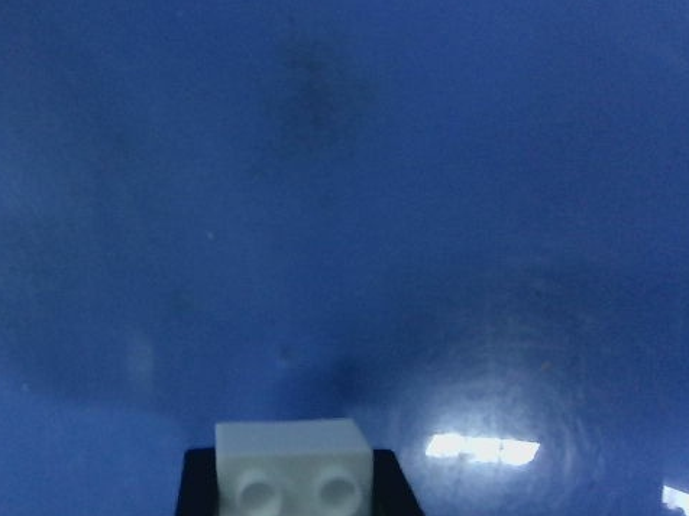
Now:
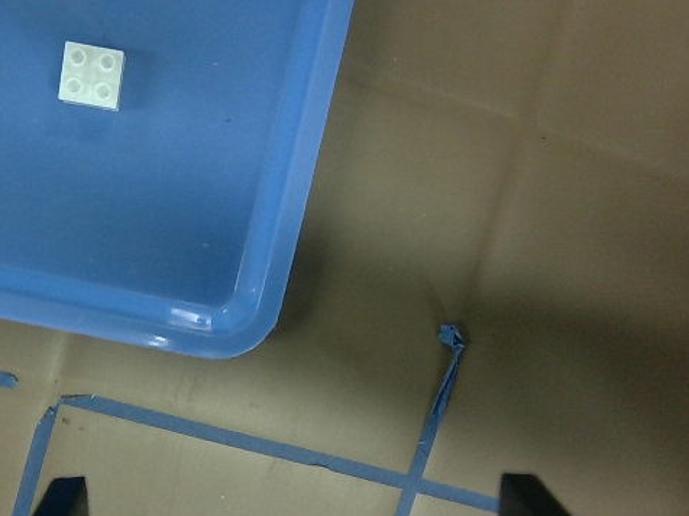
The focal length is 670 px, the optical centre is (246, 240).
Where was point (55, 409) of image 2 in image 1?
out of view
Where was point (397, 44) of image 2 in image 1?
out of view
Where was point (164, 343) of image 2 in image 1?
out of view
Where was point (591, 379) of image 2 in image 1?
out of view
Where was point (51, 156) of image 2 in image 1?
out of view
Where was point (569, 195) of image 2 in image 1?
out of view
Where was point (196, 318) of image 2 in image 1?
out of view
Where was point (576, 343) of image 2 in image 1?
out of view
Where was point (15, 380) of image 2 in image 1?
out of view
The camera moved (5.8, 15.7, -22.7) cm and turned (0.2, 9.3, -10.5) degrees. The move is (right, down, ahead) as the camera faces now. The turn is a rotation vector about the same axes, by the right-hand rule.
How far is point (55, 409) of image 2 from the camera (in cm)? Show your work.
Same point in image 1: out of view, so can't triangulate
Depth ≈ 41.4 cm
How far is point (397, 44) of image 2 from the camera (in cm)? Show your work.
Same point in image 1: out of view, so can't triangulate
Depth ≈ 41.3 cm
